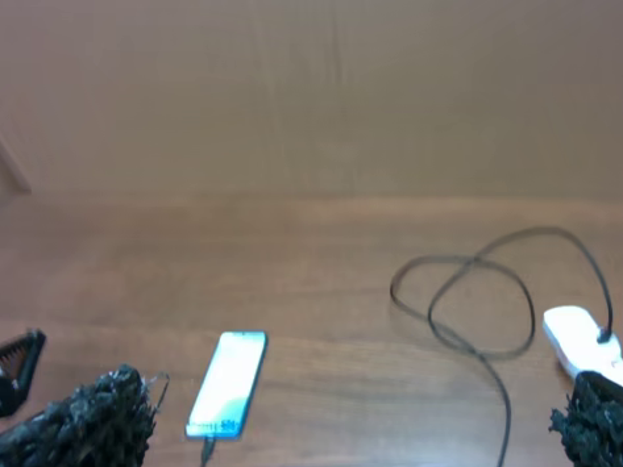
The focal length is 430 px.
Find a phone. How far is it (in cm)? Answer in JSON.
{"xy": [224, 399], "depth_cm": 58.4}
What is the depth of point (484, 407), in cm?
54.6
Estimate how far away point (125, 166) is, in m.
0.970
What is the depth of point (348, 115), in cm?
81.9
